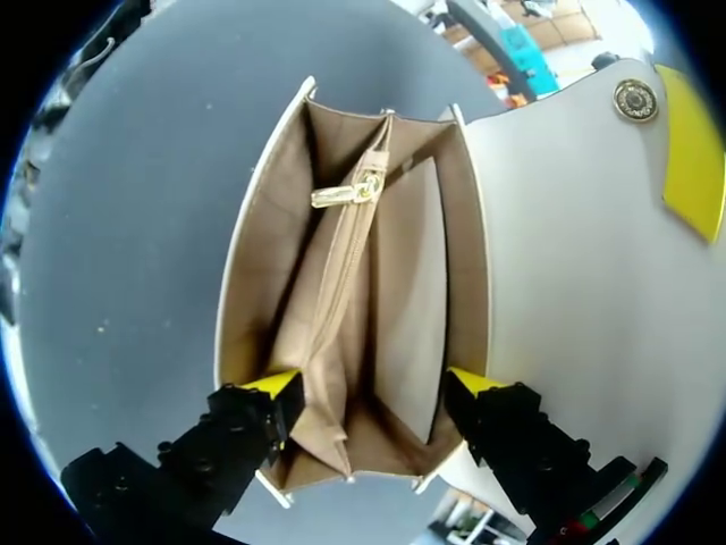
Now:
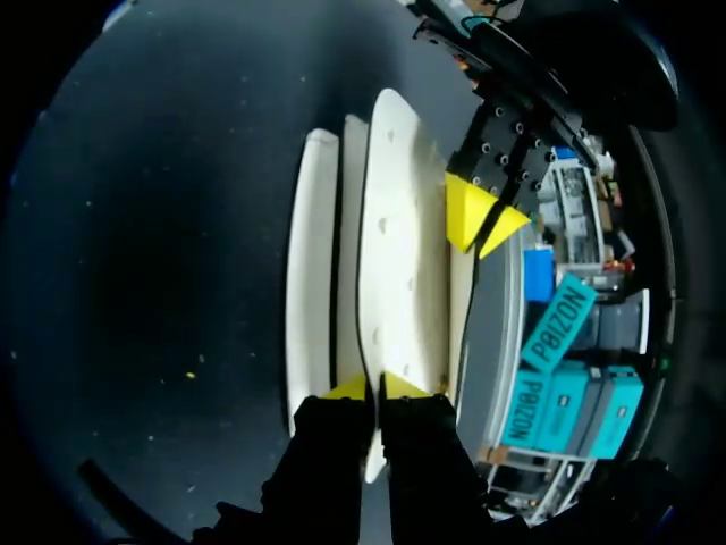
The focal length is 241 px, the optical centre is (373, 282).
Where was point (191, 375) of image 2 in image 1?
[102, 329]
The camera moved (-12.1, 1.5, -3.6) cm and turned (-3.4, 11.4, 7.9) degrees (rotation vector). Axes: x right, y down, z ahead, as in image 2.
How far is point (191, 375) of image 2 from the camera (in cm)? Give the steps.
Match in image 1: (102, 329)
Lens distortion: too large to triangulate
Estimated depth ≈ 8.3 cm
